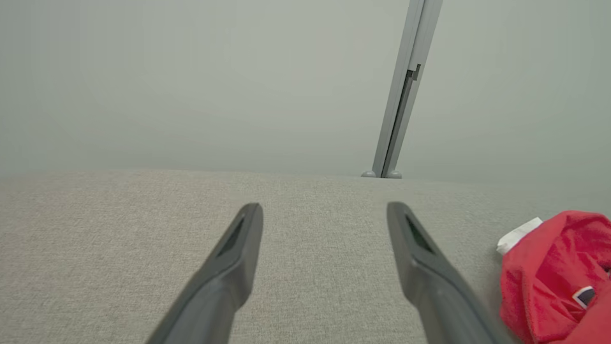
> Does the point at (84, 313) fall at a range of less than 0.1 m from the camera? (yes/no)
No
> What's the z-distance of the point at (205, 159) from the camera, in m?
Approximately 0.712 m
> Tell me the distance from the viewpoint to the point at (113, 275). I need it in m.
Approximately 0.261 m
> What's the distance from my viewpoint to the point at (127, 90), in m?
Approximately 0.628 m
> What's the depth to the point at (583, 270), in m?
Approximately 0.250 m
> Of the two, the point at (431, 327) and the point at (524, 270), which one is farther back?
The point at (524, 270)
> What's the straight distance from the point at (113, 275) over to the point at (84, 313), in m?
Approximately 0.036 m
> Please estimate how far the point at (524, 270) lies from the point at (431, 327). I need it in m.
Approximately 0.204 m
